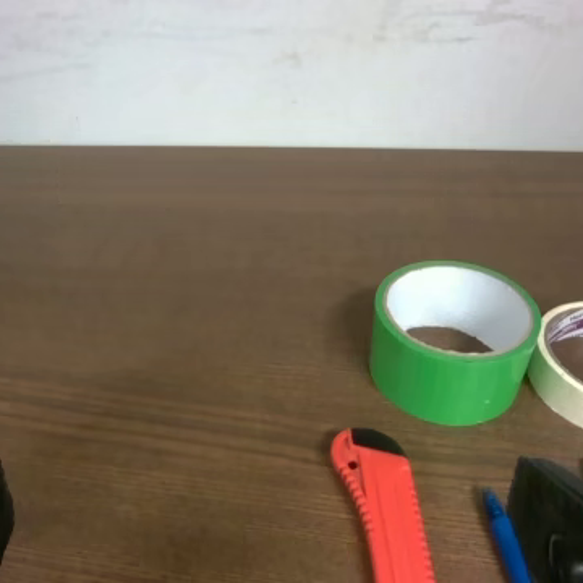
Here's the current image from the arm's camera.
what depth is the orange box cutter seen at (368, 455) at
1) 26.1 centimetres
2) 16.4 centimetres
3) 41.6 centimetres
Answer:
1
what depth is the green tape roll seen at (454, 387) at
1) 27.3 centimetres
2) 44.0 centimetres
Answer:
1
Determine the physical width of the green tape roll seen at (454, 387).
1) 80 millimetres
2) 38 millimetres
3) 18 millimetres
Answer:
1
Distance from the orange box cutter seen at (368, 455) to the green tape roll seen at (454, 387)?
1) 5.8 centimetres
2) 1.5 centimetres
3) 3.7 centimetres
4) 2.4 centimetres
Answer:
1
